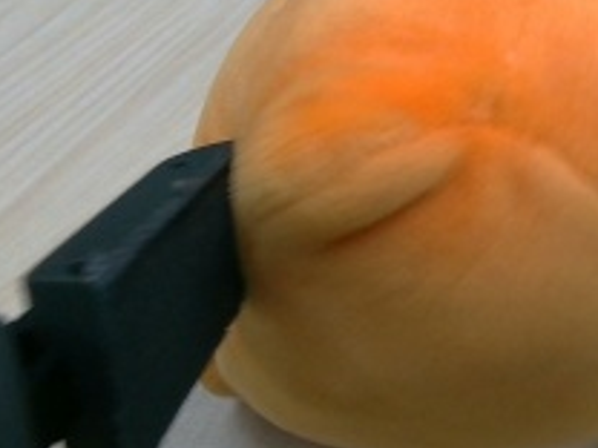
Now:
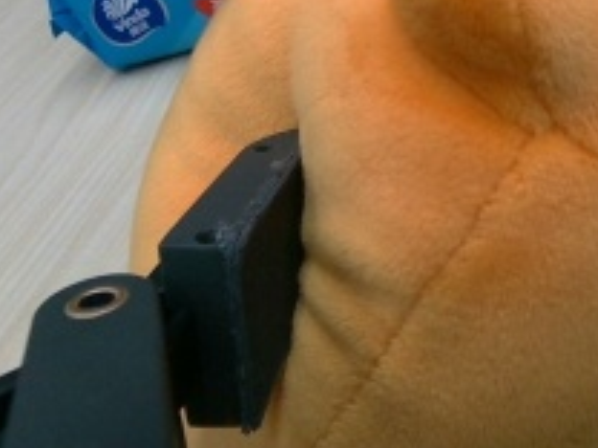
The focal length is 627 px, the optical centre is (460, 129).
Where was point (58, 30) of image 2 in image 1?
out of view
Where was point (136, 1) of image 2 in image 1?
out of view
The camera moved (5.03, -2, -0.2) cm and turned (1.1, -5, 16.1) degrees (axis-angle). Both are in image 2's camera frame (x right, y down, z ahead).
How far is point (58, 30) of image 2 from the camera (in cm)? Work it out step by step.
Match in image 1: out of view, so can't triangulate
Depth by eye: about 29.1 cm
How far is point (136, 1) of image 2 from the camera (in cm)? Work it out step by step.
Match in image 1: out of view, so can't triangulate
Depth by eye: about 27.6 cm
